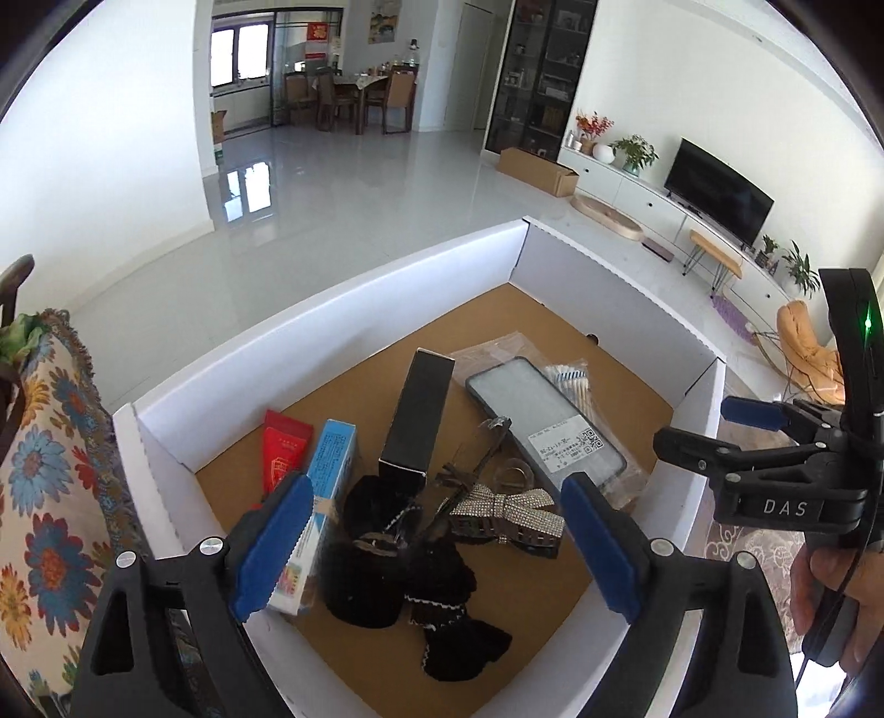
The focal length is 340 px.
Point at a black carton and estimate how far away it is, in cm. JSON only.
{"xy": [417, 420], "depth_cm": 23.3}
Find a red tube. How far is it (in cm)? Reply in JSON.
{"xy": [282, 453], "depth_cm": 24.0}
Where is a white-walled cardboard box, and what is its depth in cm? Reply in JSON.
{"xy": [332, 310], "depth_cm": 27.1}
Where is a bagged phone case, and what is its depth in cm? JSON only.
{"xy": [542, 420], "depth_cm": 30.0}
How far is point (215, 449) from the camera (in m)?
0.254
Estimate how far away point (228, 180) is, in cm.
218.7
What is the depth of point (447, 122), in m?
3.267
